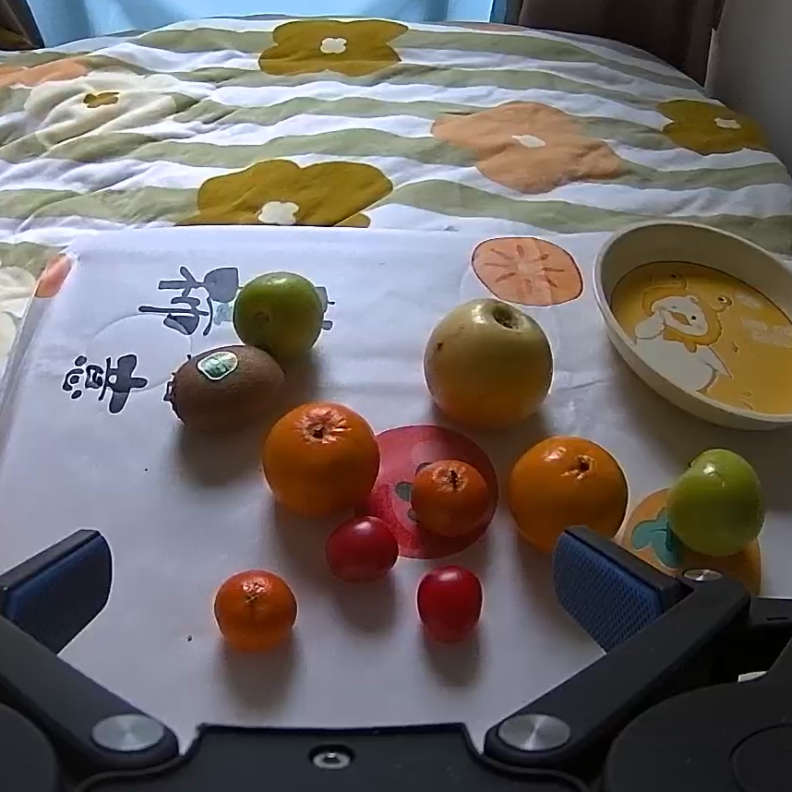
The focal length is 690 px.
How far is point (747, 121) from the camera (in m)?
1.025
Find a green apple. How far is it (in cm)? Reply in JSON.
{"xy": [714, 503], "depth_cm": 29.5}
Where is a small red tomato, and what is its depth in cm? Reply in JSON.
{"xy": [448, 599], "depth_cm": 28.7}
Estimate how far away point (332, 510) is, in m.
0.327
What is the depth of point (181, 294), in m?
0.457
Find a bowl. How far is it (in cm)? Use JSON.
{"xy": [684, 341], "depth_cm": 41.8}
